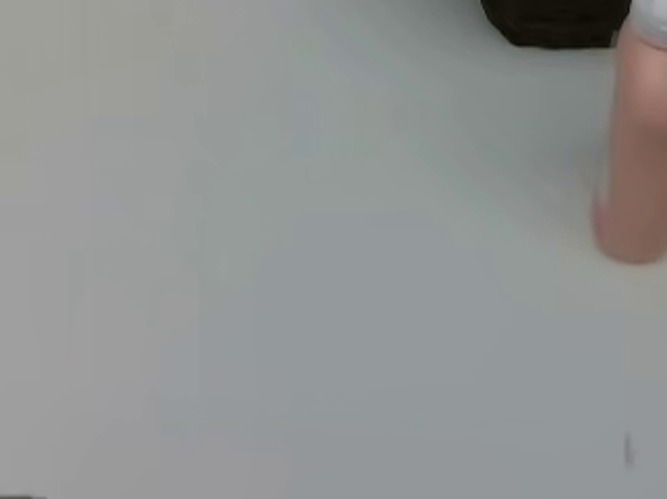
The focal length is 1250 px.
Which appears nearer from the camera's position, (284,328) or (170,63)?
(284,328)

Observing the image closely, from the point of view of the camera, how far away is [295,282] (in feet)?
1.522

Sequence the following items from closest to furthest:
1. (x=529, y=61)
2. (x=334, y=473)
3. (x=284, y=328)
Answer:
(x=334, y=473) < (x=284, y=328) < (x=529, y=61)

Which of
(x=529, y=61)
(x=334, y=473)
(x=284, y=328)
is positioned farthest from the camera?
(x=529, y=61)

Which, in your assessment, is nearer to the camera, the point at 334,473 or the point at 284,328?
the point at 334,473

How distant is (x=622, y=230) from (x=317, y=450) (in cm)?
13.4

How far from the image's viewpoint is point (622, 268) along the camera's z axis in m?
0.458

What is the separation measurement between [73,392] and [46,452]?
24 mm

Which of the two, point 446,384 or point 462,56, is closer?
point 446,384

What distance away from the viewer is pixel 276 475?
1.356 feet

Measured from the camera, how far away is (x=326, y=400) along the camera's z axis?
16.94 inches

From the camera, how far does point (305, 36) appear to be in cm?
55.1

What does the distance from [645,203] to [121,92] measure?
227mm

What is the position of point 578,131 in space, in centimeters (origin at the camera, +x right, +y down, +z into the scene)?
(10.0, -4.8, 50.6)

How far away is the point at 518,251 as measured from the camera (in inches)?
18.38

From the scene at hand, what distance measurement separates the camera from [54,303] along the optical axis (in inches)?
18.28

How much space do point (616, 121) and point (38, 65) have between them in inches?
10.11

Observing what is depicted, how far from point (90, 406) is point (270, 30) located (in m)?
0.199

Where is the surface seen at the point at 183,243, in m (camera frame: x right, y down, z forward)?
(-0.056, -0.002, 0.479)

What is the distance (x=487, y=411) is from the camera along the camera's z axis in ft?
1.387

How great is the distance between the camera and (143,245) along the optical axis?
48.0cm

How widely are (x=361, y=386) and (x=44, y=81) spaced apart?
205 mm

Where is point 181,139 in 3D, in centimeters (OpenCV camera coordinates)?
(-6.1, -4.4, 51.4)
